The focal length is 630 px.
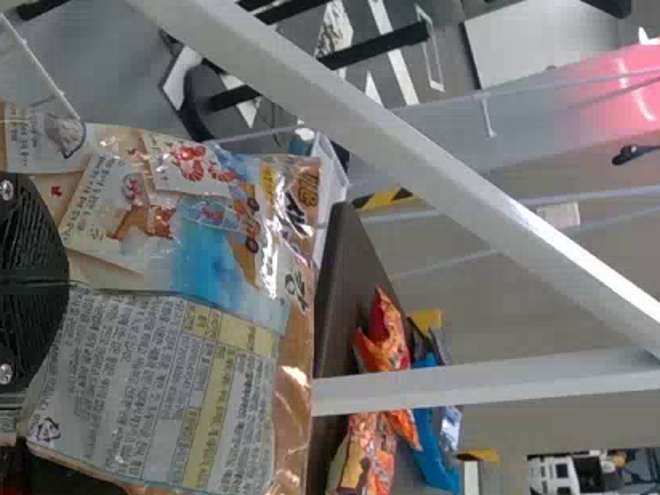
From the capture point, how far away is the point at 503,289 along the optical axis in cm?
184.2

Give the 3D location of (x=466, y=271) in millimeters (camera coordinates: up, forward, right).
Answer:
(-73, 1887, 397)

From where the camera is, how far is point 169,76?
225.0 centimetres

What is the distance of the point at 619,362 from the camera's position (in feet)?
0.96

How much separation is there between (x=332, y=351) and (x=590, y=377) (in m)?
0.88

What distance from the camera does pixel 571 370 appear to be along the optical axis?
0.30m

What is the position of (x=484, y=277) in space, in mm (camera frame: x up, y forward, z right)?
(-91, 1866, 443)

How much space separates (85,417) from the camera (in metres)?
0.16

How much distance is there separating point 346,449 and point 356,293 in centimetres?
37.6

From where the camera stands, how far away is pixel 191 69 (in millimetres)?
2373

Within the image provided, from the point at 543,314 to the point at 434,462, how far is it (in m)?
0.55

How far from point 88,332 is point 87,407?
0.02 m

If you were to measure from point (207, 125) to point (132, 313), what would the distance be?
2383mm

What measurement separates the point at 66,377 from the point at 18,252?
3.8 centimetres

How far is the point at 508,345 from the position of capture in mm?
1833

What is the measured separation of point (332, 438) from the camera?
3.511 feet

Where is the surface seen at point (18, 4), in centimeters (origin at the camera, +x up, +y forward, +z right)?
(8.4, 21.1, -10.7)

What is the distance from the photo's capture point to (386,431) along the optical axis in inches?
48.61
